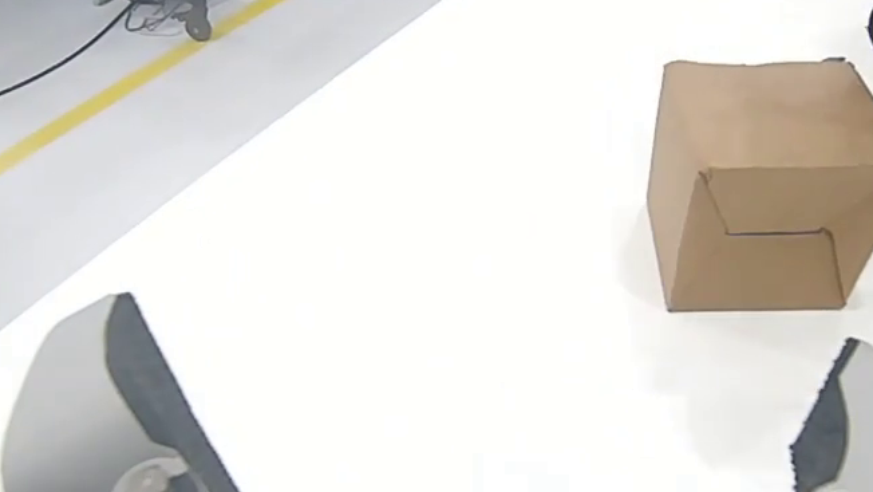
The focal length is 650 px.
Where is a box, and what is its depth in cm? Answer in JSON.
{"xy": [777, 172], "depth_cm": 23.8}
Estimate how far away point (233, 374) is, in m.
0.285
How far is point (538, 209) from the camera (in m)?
0.349
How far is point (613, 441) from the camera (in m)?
0.254
